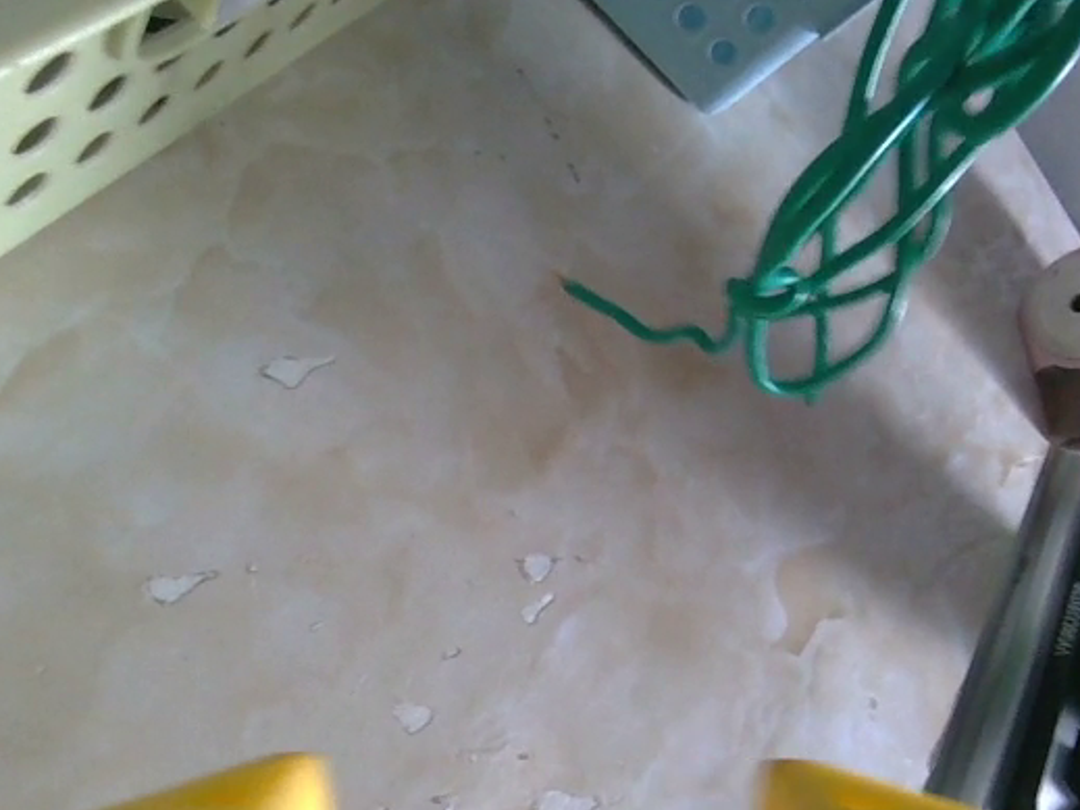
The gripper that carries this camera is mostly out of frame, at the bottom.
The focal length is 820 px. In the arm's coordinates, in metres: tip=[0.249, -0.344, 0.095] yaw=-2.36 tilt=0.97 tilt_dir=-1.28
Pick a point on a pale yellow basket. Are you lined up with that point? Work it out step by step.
Pale yellow basket: pixel (23, 98)
Spot straight below the gripper: (305, 799)
Error right in the image: about -0.067 m
Error up in the image: about 0.085 m
Image right, in the arm's axes = (cos(yaw), sin(yaw)) = (cos(-2.36), sin(-2.36)) = (-0.710, -0.704)
Image up, in the arm's axes = (-sin(yaw), cos(yaw)) = (0.704, -0.710)
Move = error right * image right + error up * image up = -0.067 * (-0.710, -0.704) + 0.085 * (0.704, -0.710) = (0.107, -0.013) m
Target = tip + move = (0.249, -0.344) + (0.107, -0.013) = (0.356, -0.357) m
Distance to move = sqrt(0.107^2 + (-0.013)^2) = 0.108 m
Lined up (within 0.02 m)? 0.108 >= 0.02, so no
